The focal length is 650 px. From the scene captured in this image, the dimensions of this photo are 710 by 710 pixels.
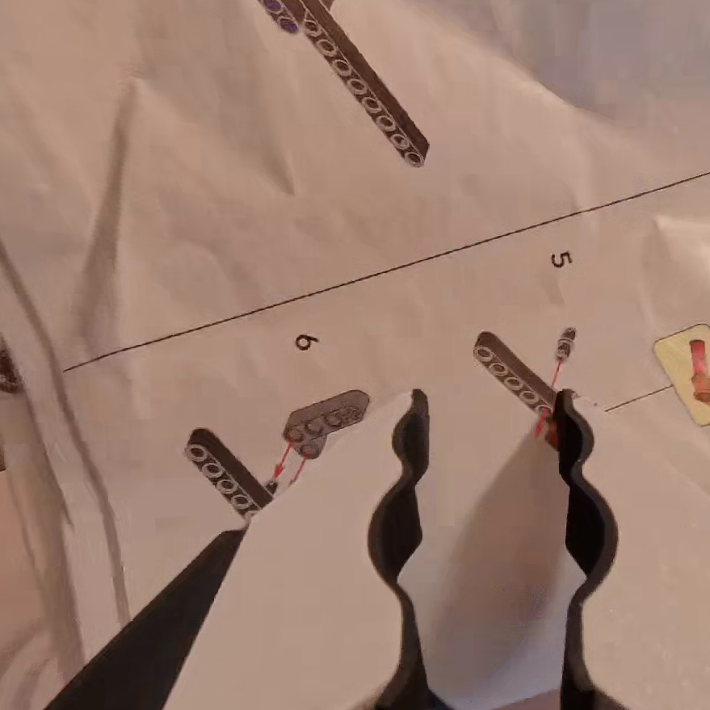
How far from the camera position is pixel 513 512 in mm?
137

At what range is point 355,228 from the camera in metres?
0.168

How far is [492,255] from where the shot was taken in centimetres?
16.7

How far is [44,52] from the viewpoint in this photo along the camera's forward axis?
0.528 ft

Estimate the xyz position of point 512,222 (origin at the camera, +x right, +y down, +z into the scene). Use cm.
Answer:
(4.2, -3.3, 17.0)

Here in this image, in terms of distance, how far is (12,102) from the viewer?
161 millimetres

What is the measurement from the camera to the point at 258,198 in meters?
0.167

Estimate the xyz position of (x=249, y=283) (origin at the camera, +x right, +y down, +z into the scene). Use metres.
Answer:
(-0.022, -0.015, 0.166)

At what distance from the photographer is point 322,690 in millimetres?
68

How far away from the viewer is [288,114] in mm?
168

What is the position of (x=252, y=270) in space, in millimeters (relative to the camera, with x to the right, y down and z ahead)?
(-21, -18, 166)

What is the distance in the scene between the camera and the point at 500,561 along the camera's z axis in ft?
0.440
